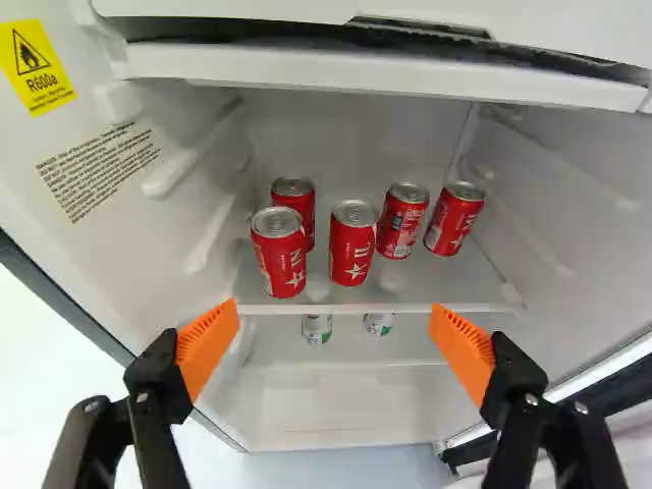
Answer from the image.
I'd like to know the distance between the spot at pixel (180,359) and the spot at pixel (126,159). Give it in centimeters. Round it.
About 13 cm
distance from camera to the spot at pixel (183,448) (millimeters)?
About 504 mm
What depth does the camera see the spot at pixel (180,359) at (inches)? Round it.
About 5 in
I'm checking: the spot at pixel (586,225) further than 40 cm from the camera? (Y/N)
N
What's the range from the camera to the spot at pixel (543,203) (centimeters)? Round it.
About 29 cm
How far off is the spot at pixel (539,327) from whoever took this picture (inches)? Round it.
About 12 in
